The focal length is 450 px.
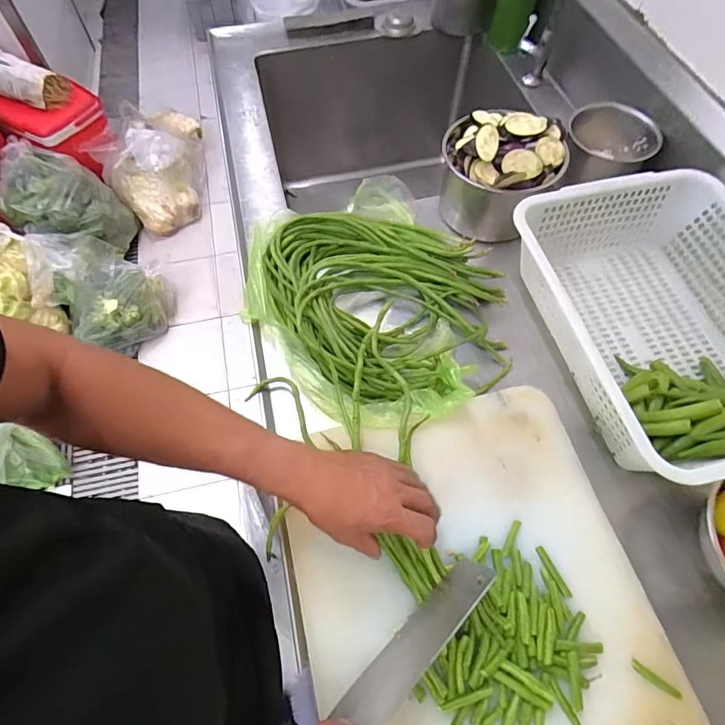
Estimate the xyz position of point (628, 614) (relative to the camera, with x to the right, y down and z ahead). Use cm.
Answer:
(26.7, 25.3, 46.3)

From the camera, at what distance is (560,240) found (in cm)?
67.1

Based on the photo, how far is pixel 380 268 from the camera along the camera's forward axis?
66.2cm

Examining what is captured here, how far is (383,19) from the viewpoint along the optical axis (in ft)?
3.334

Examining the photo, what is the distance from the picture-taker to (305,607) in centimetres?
47.1

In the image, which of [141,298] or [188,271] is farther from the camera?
[188,271]

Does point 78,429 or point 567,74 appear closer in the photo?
point 78,429

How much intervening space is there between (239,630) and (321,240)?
0.535 m

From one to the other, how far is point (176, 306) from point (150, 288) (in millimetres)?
114

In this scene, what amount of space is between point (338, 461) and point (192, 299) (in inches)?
55.99

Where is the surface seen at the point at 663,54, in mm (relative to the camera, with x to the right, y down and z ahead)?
(469, -482, 716)

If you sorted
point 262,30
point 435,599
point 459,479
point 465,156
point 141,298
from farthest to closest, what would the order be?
point 141,298 → point 262,30 → point 465,156 → point 459,479 → point 435,599

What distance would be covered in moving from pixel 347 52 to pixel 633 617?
3.782 ft

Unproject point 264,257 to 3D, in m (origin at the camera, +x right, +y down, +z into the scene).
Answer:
(-0.143, -0.152, 0.650)

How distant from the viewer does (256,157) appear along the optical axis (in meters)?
0.811

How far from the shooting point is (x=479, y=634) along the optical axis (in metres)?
0.435

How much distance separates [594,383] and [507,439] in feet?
0.389

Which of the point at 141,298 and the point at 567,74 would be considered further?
the point at 141,298

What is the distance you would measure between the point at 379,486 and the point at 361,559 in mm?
110

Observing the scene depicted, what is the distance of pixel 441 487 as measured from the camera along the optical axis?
0.522m

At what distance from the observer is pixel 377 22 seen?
1002mm

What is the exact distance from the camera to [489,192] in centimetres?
66.2

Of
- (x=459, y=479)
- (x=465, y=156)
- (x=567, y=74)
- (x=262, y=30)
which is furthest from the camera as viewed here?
(x=262, y=30)
